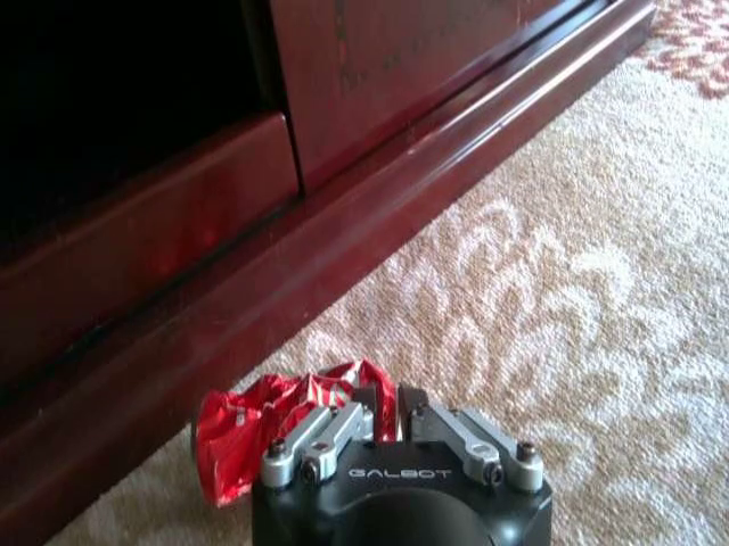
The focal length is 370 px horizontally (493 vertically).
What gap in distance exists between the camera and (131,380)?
0.747 feet

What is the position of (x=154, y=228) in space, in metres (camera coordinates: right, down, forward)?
(-0.126, -0.022, 0.217)

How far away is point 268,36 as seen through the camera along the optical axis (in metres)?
0.219

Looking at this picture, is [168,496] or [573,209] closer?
[168,496]

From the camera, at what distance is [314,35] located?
23.1cm

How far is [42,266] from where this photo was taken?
0.621 ft

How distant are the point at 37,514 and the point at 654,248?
18.45 inches

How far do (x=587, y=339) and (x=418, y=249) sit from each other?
14.5 cm

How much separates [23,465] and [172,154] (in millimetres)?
155

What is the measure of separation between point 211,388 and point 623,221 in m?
0.366

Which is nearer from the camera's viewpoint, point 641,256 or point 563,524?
point 563,524

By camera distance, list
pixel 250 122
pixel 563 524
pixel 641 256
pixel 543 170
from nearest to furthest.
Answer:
pixel 563 524 < pixel 250 122 < pixel 641 256 < pixel 543 170

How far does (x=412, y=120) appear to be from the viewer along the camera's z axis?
0.319 m

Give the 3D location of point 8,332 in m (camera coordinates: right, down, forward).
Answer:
(-0.186, 0.021, 0.191)

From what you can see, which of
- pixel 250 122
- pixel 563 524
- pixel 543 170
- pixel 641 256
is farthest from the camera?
pixel 543 170

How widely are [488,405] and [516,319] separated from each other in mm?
64

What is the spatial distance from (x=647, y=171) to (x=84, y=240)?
463 mm

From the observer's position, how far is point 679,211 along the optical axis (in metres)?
0.331

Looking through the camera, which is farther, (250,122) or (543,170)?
(543,170)

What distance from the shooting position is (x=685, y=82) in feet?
1.429

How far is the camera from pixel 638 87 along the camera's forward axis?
1.449 ft

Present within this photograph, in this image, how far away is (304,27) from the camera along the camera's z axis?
225 millimetres

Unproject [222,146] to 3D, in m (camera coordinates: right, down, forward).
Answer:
(-0.089, -0.061, 0.226)
